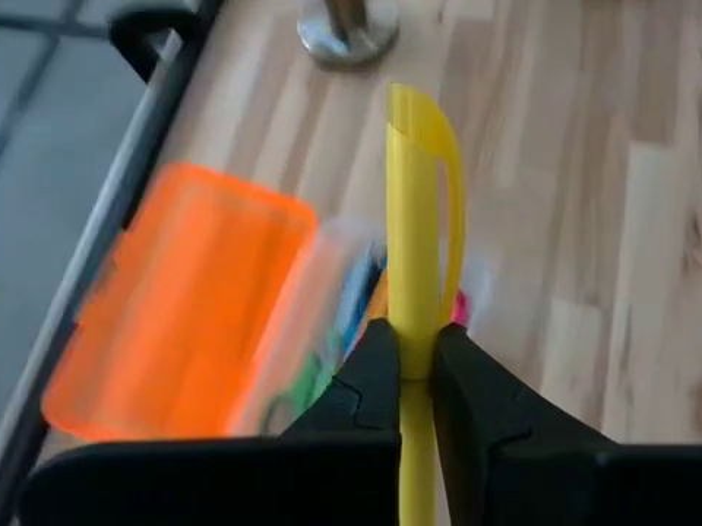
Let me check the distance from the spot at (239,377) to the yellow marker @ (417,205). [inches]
Roughly 12.1 inches

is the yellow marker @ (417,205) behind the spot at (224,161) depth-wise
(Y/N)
N

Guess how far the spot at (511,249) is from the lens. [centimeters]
Roughly 36.4 centimeters

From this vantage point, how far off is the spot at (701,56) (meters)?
Roughly 0.387 meters

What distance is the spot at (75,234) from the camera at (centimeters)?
Roughly 150.2 centimeters

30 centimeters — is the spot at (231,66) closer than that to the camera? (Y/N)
N

